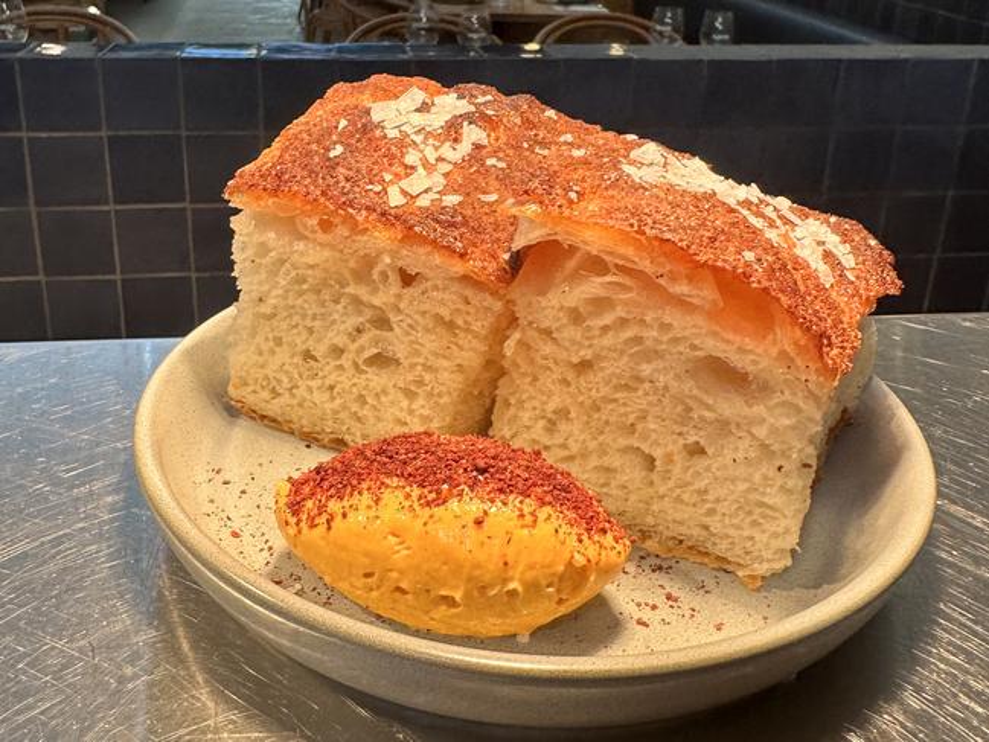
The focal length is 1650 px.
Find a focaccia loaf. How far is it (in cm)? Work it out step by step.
Pixel: (588, 314)
Edges: (232, 200), (854, 401)
Apparent size = sqrt((854 - 232)**2 + (401 - 200)**2) = 654 px
Physical size ~ 14.7 cm
Distance from the camera = focal length * physical size / apparent size = 1650 * 14.7 / 654 = 37.1 cm
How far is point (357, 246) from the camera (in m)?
0.378
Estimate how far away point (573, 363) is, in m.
0.369
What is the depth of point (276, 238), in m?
0.390
